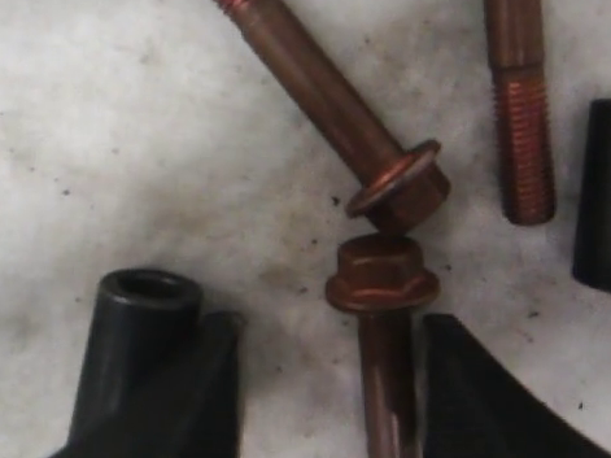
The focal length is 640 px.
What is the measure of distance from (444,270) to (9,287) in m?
0.08

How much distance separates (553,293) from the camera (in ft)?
0.41

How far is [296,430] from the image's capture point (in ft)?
0.42

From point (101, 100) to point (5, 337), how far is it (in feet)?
0.15

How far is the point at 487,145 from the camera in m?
0.12

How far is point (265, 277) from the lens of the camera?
0.399ft

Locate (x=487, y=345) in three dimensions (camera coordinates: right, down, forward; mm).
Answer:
(35, 23, 127)

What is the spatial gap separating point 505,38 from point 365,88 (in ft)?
0.08

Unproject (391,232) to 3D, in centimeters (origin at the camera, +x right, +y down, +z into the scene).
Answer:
(1.5, 0.1, 11.1)

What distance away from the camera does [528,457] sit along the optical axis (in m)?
0.07

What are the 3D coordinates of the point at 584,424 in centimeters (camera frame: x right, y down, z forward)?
(5.6, 3.9, 13.2)

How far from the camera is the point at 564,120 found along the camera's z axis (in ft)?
0.39

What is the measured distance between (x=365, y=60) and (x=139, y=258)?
2.17 inches

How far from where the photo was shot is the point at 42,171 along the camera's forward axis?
116 millimetres

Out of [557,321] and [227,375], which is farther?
[557,321]

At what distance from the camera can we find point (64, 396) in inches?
4.90

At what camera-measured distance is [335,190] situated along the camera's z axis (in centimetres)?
11.9

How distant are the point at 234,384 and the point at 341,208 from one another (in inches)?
1.44

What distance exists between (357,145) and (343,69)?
17mm

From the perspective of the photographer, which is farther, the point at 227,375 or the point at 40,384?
the point at 40,384
